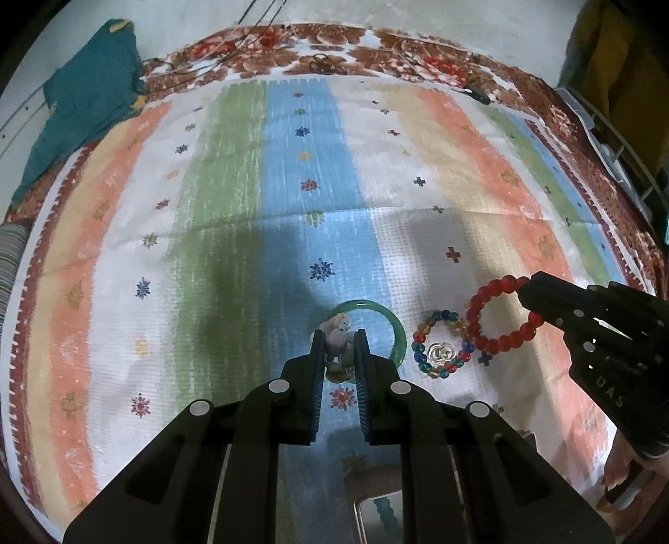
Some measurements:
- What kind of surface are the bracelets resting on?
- They are resting on a cloth with wide pastel stripes and small snowflake-like motifs.
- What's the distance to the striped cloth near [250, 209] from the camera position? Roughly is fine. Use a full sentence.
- From where the picture was taken, the striped cloth near [250, 209] is about 262 millimeters away.
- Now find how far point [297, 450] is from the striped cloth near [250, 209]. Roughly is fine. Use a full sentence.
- The real-world distance between the striped cloth near [250, 209] and point [297, 450] is approximately 238 millimeters.
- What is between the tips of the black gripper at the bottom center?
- A small pale figure-like object
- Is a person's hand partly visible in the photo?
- Yes, part of a hand shows at the lower right edge.
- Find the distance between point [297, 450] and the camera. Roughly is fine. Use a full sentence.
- Point [297, 450] is at a depth of 167 millimeters.
